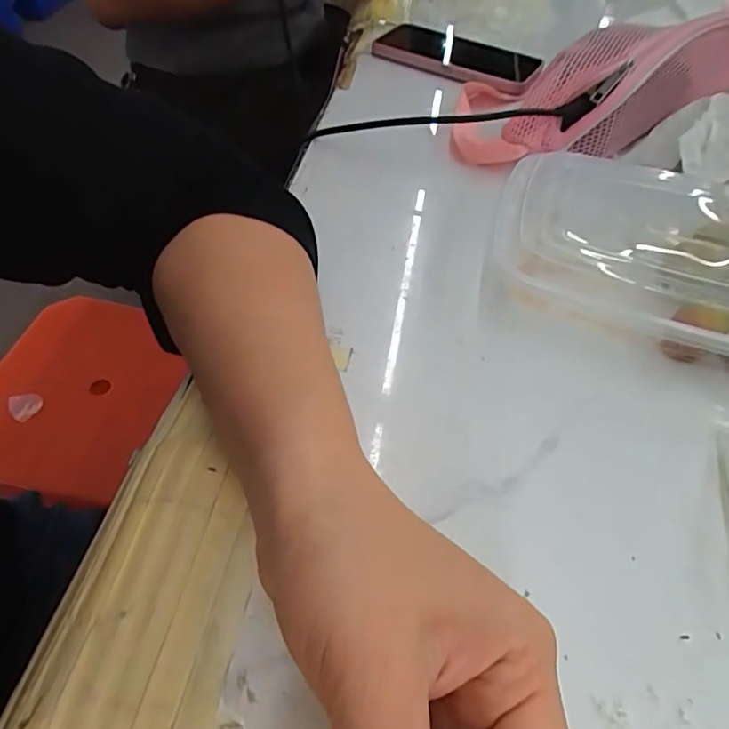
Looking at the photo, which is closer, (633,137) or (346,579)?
(346,579)

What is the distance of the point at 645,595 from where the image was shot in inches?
8.97

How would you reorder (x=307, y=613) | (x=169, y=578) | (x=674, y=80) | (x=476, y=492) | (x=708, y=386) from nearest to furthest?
(x=307, y=613) → (x=169, y=578) → (x=476, y=492) → (x=708, y=386) → (x=674, y=80)

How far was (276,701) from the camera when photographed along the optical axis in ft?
0.64

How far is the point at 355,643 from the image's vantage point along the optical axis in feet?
0.43

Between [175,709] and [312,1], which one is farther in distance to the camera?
[312,1]

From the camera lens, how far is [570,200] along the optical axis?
32.2cm

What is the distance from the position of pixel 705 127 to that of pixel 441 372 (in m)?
0.30

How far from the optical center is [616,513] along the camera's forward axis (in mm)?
250

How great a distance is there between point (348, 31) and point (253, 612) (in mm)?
614

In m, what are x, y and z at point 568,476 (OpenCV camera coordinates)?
(0.099, 0.054, 0.260)

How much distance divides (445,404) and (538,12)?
54.5cm

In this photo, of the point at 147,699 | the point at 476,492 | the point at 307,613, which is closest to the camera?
the point at 307,613

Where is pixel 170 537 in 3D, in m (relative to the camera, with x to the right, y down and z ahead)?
(-0.080, 0.071, 0.221)

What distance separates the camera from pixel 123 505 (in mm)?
237

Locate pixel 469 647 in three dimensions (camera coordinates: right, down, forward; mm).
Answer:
(28, 75, 143)

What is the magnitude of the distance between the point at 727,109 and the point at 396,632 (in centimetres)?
48.5

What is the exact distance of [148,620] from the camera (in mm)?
201

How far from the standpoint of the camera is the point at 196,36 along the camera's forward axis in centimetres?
72.0

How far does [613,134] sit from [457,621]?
421 millimetres

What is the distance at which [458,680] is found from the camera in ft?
0.46

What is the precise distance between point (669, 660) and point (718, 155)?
387 millimetres

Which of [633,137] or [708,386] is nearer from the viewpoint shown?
[708,386]
